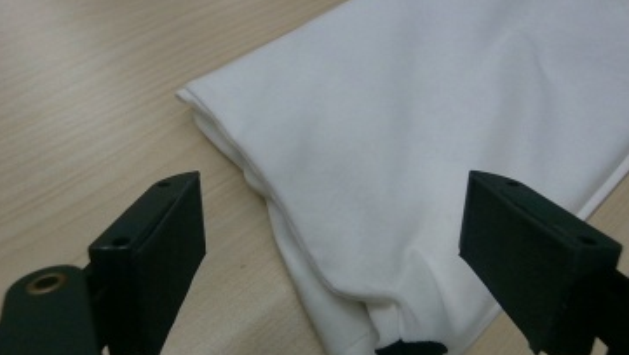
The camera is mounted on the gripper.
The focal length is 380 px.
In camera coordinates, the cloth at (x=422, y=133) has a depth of 18.8 cm.
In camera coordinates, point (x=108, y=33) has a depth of 24.7 cm.
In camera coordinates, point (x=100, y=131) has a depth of 19.4 cm.
